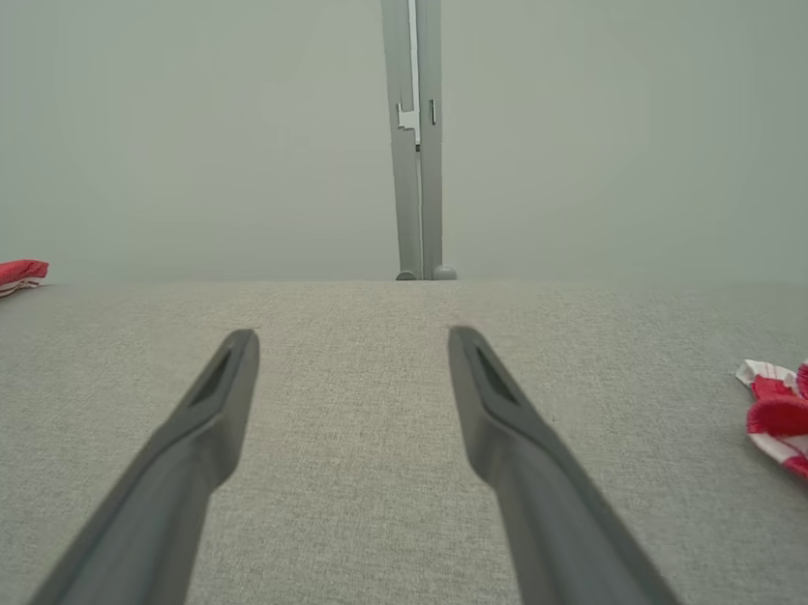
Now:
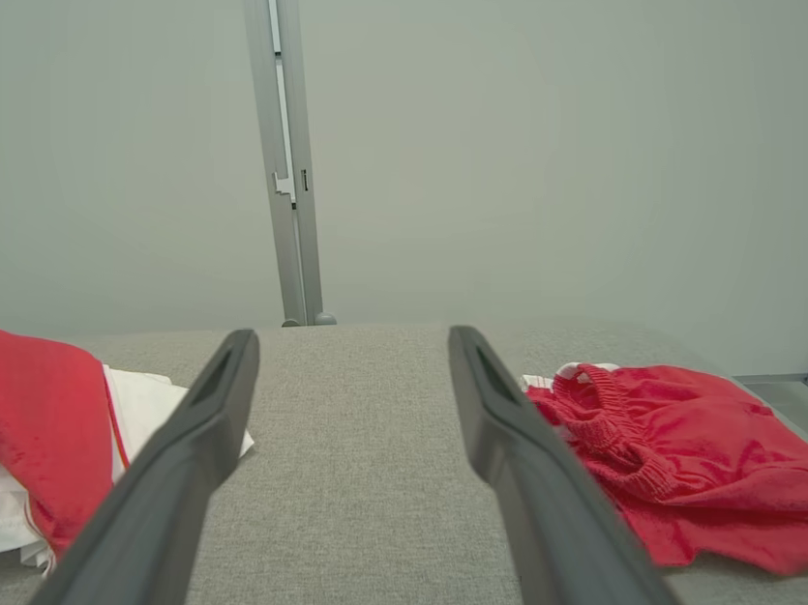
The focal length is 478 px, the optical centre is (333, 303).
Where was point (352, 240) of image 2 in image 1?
[482, 183]
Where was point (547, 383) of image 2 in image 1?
[780, 373]
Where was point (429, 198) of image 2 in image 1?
[581, 133]
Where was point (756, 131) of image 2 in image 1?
out of view
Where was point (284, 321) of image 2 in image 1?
[399, 272]
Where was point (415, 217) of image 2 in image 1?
[561, 157]
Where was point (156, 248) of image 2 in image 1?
[268, 192]
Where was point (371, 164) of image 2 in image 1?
[512, 93]
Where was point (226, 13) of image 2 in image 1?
out of view
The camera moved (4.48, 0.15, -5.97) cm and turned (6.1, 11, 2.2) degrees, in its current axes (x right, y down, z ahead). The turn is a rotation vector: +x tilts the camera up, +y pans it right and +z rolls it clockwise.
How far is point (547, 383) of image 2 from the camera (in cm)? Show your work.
In image 1: (780, 373)
Lens distortion: too large to triangulate
Depth ≈ 38.5 cm
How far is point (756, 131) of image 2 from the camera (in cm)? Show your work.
In image 1: out of view, so can't triangulate
Depth ≈ 72.2 cm
